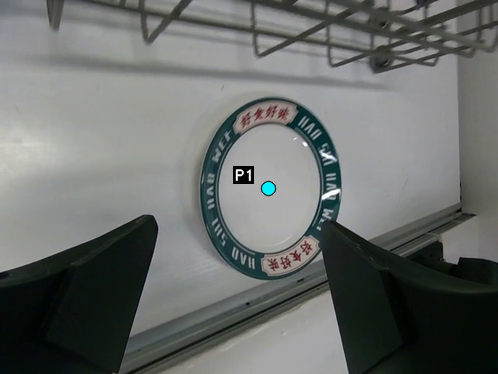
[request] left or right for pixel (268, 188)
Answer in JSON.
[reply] {"estimate": "right"}
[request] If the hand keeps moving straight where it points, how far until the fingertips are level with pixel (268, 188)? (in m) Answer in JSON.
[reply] {"estimate_m": 0.140}
